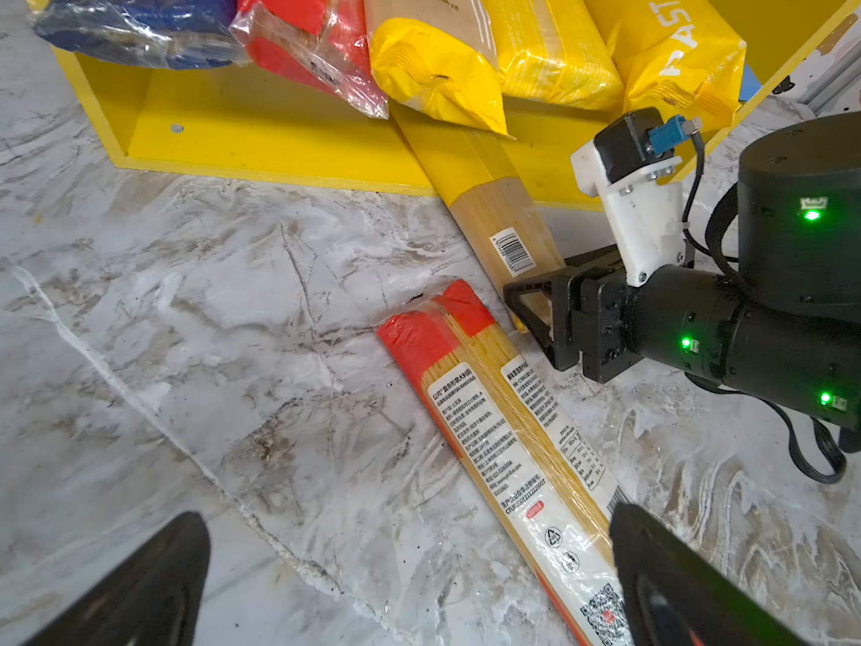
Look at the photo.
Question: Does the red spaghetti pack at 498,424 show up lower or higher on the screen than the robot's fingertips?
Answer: Higher.

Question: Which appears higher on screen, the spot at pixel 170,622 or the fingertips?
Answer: The fingertips.

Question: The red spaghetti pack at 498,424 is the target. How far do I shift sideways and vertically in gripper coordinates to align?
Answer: Right by 60 millimeters, down by 99 millimeters.

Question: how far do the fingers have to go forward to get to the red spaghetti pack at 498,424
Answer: Roughly 145 millimeters.

